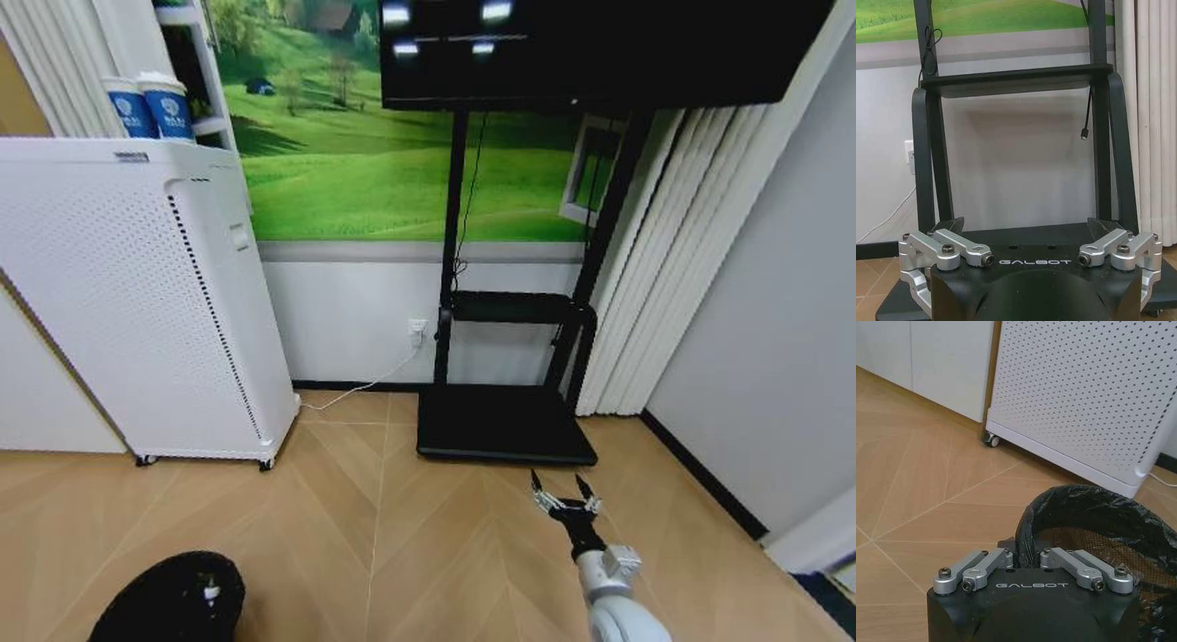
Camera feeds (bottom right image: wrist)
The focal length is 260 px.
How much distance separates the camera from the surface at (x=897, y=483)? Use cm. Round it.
71 cm
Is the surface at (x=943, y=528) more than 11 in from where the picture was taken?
yes
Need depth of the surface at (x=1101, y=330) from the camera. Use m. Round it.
0.65 m
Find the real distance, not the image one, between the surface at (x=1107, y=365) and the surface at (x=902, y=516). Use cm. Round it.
62 cm
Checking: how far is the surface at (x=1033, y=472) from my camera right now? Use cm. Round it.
90 cm
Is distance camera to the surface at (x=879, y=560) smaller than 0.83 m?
yes
